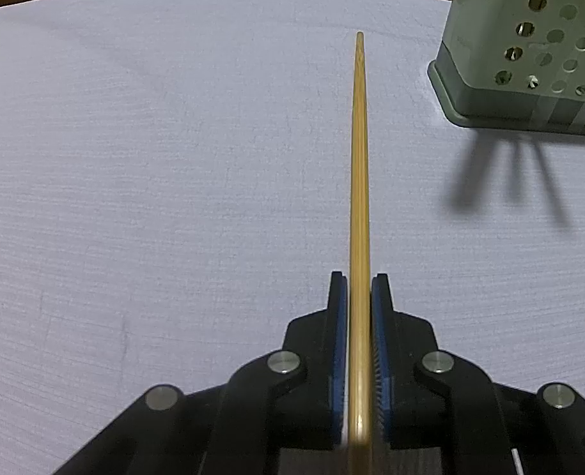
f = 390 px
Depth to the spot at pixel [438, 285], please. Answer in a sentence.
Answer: It's 13.6cm away.
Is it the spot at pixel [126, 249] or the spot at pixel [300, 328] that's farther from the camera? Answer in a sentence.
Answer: That's the spot at pixel [126, 249].
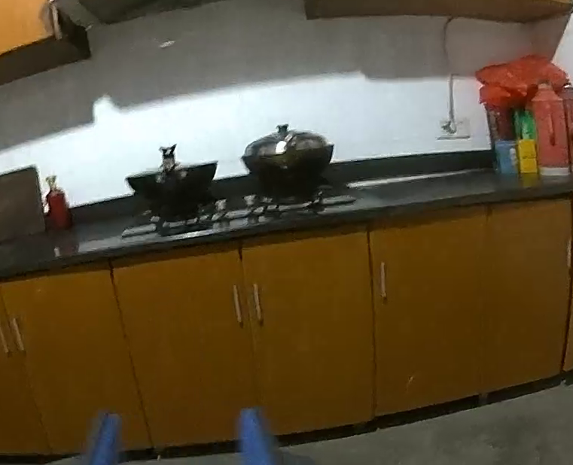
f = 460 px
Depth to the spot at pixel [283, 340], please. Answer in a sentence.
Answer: It's 139.3cm away.
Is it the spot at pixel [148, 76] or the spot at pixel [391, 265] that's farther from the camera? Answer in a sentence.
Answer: That's the spot at pixel [148, 76].
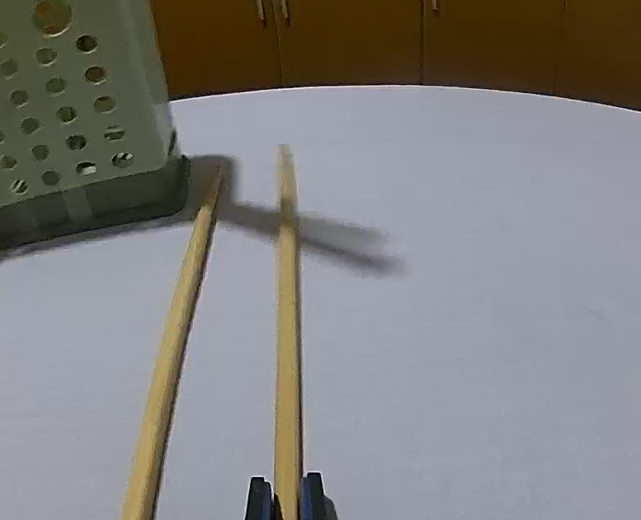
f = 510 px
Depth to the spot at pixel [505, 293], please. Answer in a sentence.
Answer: It's 18.3cm away.
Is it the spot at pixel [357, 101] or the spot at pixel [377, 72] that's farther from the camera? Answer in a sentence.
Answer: That's the spot at pixel [377, 72].
